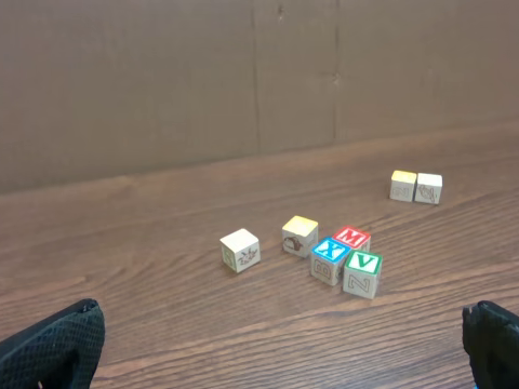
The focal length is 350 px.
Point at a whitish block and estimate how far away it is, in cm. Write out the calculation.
Position in the image: (240, 242)
Opposite edges: (222, 259), (257, 241)
Apparent size = sqrt((257 - 222)^2 + (259 - 241)^2) = 39 px
Real size: about 4.2 cm
Distance = focal length * real size / apparent size = 350 * 4.2 / 39 = 37.7 cm
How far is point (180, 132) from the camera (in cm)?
59.4
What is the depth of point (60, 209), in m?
0.497
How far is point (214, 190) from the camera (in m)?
0.526
